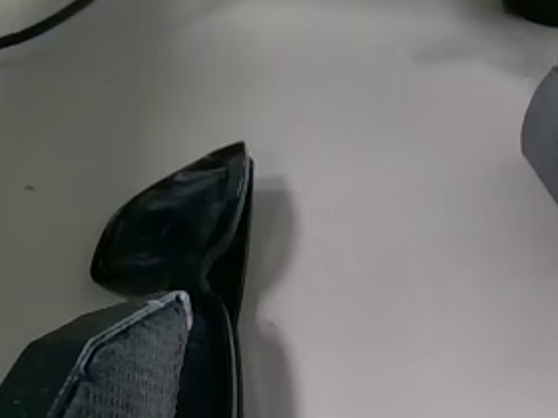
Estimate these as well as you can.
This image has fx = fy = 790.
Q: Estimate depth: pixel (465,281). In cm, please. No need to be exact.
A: 25
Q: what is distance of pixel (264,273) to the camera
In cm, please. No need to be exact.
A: 26
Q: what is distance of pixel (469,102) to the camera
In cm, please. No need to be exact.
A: 35
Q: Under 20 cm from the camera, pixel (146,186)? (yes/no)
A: No.
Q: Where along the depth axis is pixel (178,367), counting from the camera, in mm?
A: 98
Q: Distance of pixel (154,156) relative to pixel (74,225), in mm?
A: 46
